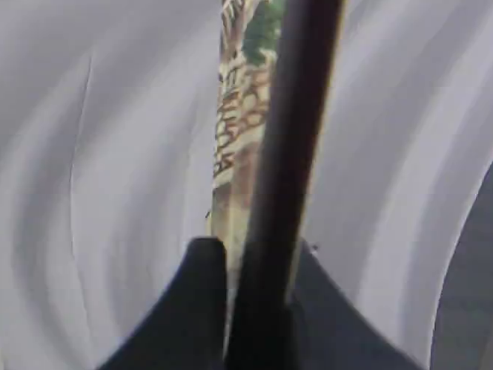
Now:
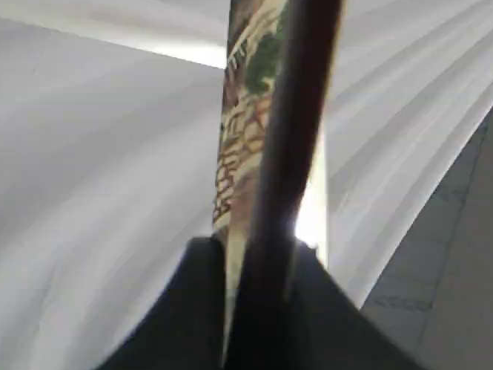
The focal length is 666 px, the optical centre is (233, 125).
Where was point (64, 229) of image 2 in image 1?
[205, 56]
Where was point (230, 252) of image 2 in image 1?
on the gripper
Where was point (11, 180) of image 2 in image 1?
[147, 9]
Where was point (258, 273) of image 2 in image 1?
on the gripper
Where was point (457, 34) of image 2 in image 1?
out of view
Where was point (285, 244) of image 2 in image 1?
on the gripper
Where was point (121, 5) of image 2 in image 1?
out of view
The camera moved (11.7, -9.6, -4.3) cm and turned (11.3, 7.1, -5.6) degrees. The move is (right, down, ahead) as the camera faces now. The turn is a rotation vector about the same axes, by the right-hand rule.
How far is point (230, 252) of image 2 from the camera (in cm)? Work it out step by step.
Match in image 1: it moves with the camera, so can't triangulate
Depth by eye ~ 11.0 cm
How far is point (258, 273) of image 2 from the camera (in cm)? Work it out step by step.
Match in image 1: it moves with the camera, so can't triangulate
Depth by eye ~ 9.8 cm
